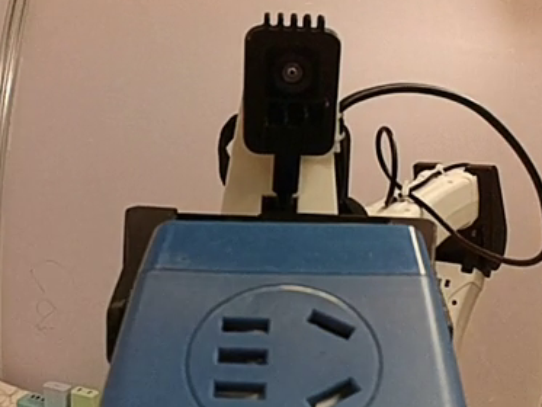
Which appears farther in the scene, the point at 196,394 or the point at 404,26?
the point at 404,26

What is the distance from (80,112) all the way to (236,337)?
0.833 metres

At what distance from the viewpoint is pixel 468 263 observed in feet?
1.572

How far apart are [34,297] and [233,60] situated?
0.562 meters

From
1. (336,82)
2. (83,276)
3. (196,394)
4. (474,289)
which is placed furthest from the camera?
(83,276)

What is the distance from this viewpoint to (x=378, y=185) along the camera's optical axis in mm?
710

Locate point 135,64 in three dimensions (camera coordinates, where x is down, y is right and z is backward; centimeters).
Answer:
(-23.8, -23.1, -79.8)

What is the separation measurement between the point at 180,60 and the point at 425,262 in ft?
2.478

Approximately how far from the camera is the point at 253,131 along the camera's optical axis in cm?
19.3

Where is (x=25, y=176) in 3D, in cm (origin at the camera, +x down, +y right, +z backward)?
(-5.2, -46.2, -84.5)

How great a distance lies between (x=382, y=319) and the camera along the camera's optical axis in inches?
3.15

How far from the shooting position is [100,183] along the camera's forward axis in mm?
809

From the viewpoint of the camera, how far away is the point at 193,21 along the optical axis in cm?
77.7

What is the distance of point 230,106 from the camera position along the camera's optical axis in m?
0.762

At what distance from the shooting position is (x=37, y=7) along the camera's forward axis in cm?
85.0

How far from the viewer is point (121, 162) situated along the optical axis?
0.801 m

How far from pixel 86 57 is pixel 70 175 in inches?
8.45

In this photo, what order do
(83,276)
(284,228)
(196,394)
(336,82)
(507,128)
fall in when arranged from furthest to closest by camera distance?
(83,276), (507,128), (336,82), (284,228), (196,394)

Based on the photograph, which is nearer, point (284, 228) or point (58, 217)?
point (284, 228)

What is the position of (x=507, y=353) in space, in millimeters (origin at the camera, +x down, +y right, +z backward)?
(229, 362, -667)

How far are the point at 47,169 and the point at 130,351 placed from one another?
854mm

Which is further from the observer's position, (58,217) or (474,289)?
(58,217)

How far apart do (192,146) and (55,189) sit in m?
0.277
